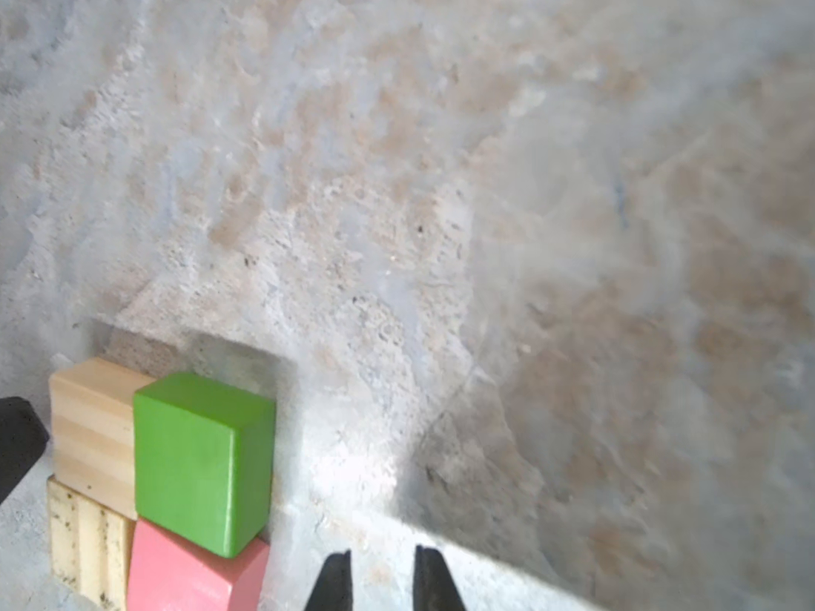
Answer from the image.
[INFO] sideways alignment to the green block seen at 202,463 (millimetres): 37 to the left
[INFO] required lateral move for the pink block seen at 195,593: left
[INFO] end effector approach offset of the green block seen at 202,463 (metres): 0.021
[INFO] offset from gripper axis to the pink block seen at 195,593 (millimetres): 42 to the left and 24 down
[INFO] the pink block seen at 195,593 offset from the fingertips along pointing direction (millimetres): 15
